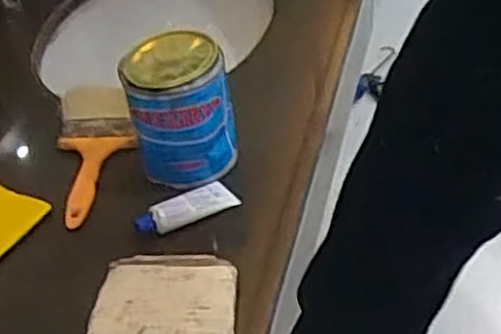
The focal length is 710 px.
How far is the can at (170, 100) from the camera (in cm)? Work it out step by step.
Opposite edges: (162, 32), (204, 185)
Actual span across the line of sight ≈ 16.8 cm
Apparent span = √((204 - 162)² + (185 - 32)²) = 159 px
Depth = focal length × actual span / apparent span = 710 × 16.8 / 159 = 75.0 cm
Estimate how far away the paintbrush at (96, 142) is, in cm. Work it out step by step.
Opposite edges: (68, 89), (80, 227)
Actual span across the line of sight ≈ 15.8 cm
Apparent span = √((80 - 68)² + (227 - 89)²) = 139 px
Depth = focal length × actual span / apparent span = 710 × 15.8 / 139 = 80.7 cm
